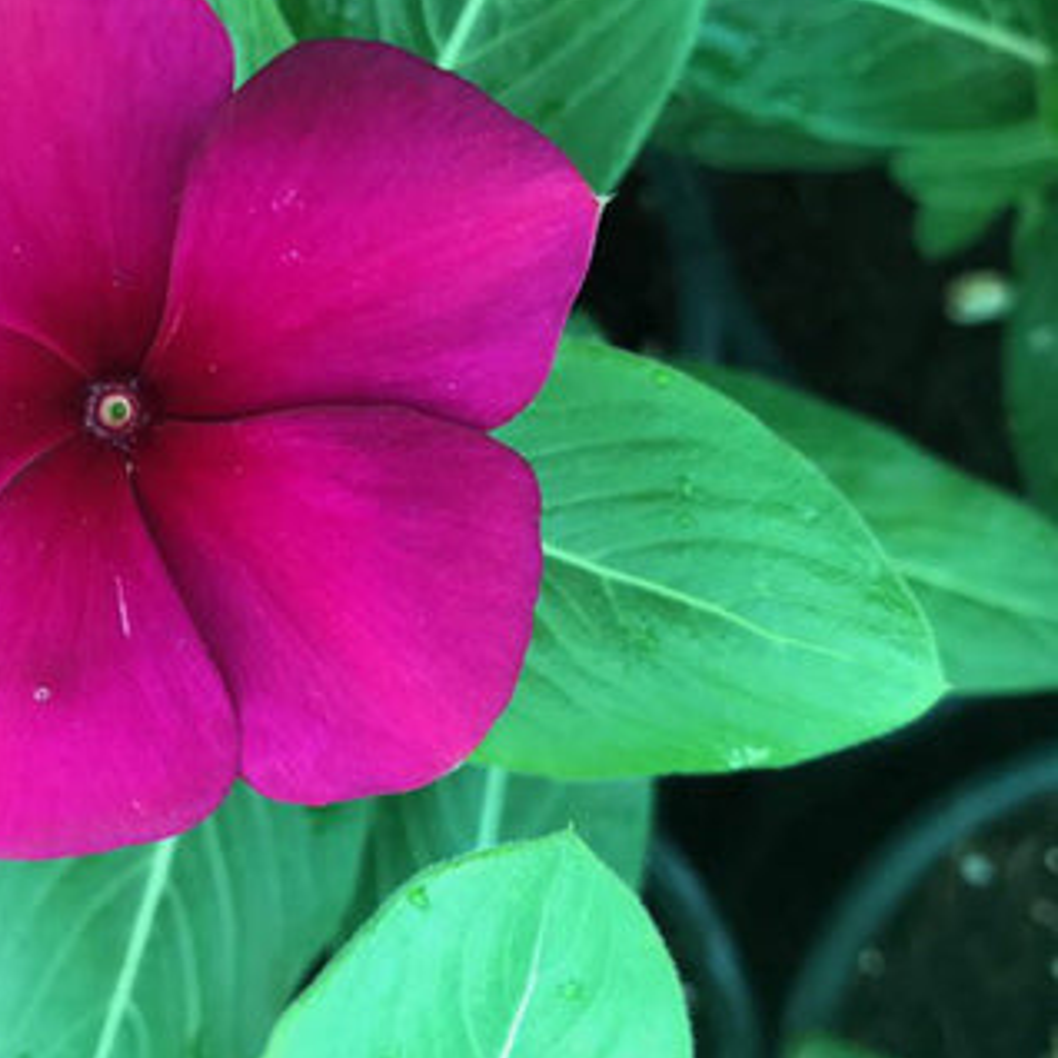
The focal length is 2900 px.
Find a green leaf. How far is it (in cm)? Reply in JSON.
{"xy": [697, 590], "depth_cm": 15.5}
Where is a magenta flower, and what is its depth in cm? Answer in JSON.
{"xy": [124, 397], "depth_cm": 14.0}
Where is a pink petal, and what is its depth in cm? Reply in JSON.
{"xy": [18, 131], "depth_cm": 12.8}
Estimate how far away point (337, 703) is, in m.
0.13
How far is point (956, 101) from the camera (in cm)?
19.4
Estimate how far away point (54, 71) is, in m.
0.13
